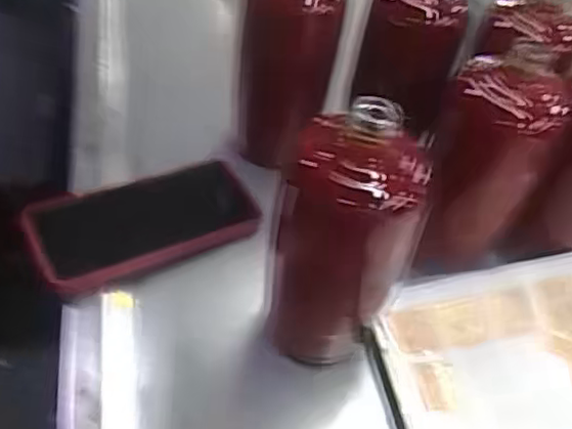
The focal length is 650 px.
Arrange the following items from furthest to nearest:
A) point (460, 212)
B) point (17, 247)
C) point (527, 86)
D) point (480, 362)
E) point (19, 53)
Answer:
point (19, 53) > point (17, 247) > point (460, 212) > point (480, 362) > point (527, 86)

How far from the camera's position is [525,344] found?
469 millimetres

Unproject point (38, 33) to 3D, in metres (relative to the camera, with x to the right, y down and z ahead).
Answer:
(-0.501, -0.367, 1.319)

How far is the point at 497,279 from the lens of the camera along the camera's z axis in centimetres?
48.6

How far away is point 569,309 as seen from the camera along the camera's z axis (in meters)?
0.481

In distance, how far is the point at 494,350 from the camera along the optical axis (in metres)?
0.464

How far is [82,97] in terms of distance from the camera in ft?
3.939

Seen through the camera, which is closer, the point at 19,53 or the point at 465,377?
the point at 465,377

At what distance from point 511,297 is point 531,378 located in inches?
2.32

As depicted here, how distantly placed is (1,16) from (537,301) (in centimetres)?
126.8

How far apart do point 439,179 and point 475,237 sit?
0.057 m

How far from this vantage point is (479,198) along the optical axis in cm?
48.9

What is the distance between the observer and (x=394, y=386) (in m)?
0.429

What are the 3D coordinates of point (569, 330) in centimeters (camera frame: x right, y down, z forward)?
(20.6, 8.4, 47.4)

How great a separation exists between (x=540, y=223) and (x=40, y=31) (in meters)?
1.131

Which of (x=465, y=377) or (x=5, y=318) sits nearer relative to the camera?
(x=465, y=377)

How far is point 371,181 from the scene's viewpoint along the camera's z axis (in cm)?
34.2

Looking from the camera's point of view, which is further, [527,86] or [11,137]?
[11,137]

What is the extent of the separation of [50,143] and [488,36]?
0.929m

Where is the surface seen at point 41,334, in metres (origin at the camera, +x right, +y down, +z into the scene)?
(-0.441, 0.216, 1.196)

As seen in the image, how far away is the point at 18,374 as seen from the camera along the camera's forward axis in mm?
1183

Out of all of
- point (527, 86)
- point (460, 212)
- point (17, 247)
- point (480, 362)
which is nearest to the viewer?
point (527, 86)

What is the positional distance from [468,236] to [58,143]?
914 mm
